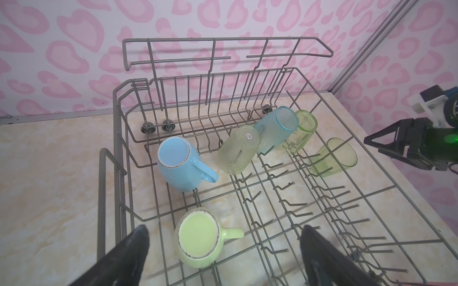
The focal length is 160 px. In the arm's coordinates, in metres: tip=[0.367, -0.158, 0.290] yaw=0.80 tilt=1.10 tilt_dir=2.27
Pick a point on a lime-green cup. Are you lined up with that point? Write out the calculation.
Lime-green cup: at (201, 234)
Spot straight below the gripper: (200, 252)
Gap right in the picture ≈ -0.001 m
Gap up in the picture ≈ 0.020 m
Picture right, in the arm's axes = (cos(yaw), sin(yaw)) = (cos(0.80), sin(0.80)) = (0.697, 0.717)
Picture up, in the arm's axes = (-sin(yaw), cos(yaw)) = (-0.717, 0.697)
Move = gap right × picture right + gap up × picture up = -0.001 × (0.697, 0.717) + 0.020 × (-0.717, 0.697) = (-0.015, 0.013) m
Goal = tip + move = (0.367, -0.158) + (-0.015, 0.013) = (0.352, -0.145) m
Distance to move = √((-0.015)² + 0.013²) = 0.01985 m
Lined up (within 0.02 m)? 0.01985 < 0.02, so yes
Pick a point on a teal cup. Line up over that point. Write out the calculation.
Teal cup: at (183, 171)
Spot straight below the gripper: (200, 252)
Gap right in the picture ≈ -0.035 m
Gap up in the picture ≈ 0.109 m
Picture right, in the arm's axes = (cos(yaw), sin(yaw)) = (cos(0.80), sin(0.80)) = (0.697, 0.717)
Picture up, in the arm's axes = (-sin(yaw), cos(yaw)) = (-0.717, 0.697)
Move = gap right × picture right + gap up × picture up = -0.035 × (0.697, 0.717) + 0.109 × (-0.717, 0.697) = (-0.103, 0.051) m
Goal = tip + move = (0.367, -0.158) + (-0.103, 0.051) = (0.264, -0.107) m
Distance to move = √((-0.103)² + 0.051²) = 0.115 m
Lined up before the move (within 0.02 m)? 0.115 ≥ 0.02, so no
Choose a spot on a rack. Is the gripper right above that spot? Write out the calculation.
Rack: at (205, 115)
Spot straight below the gripper: (200, 252)
Gap right in the picture ≈ 0.002 m
Gap up in the picture ≈ 0.354 m
Picture right, in the arm's axes = (cos(yaw), sin(yaw)) = (cos(0.80), sin(0.80)) = (0.697, 0.717)
Picture up, in the arm's axes = (-sin(yaw), cos(yaw)) = (-0.717, 0.697)
Move = gap right × picture right + gap up × picture up = 0.002 × (0.697, 0.717) + 0.354 × (-0.717, 0.697) = (-0.252, 0.248) m
Goal = tip + move = (0.367, -0.158) + (-0.252, 0.248) = (0.115, 0.090) m
Distance to move = √((-0.252)² + 0.248²) = 0.354 m
Lined up (within 0.02 m)? 0.354 ≥ 0.02, so no
